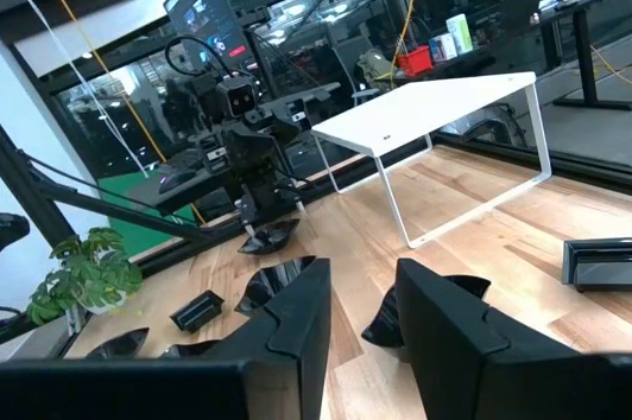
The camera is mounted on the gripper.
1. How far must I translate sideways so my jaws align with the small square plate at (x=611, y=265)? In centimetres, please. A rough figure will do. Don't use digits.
Twenty-two centimetres to the right.
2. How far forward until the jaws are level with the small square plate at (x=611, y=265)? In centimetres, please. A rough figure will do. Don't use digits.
Eighteen centimetres.
